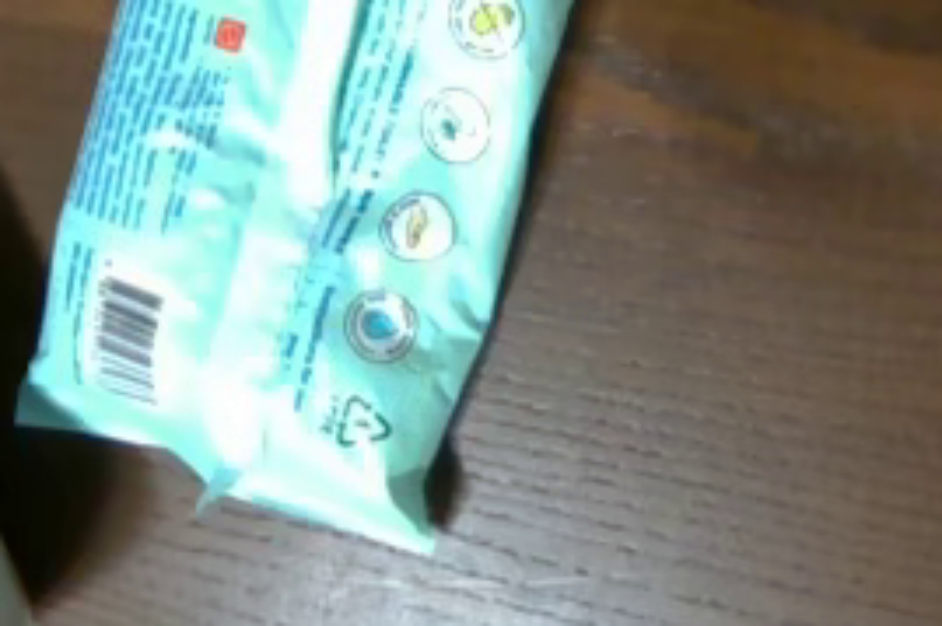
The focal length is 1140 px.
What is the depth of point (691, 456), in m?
0.205
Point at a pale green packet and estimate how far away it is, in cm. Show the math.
Location: (288, 222)
Edge pixels: (103, 78), (521, 196)
Size in the image = sqrt((521 - 103)^2 + (196 - 78)^2) = 434 px
Actual size ≈ 7.5 cm
Depth = focal length * actual size / size in the image = 1140 * 7.5 / 434 = 19.7 cm
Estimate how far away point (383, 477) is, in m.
0.199
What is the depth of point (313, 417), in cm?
19.6
